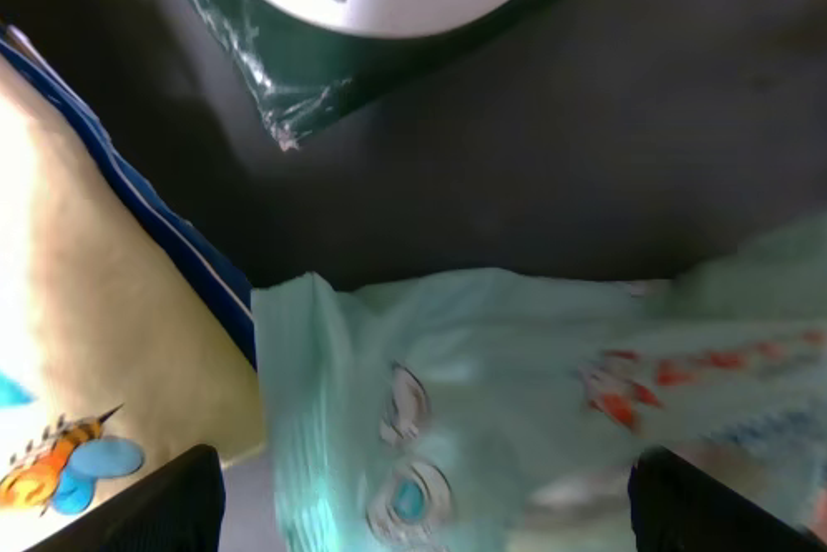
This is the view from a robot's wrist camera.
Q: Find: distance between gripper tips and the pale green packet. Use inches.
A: around 0.8 inches
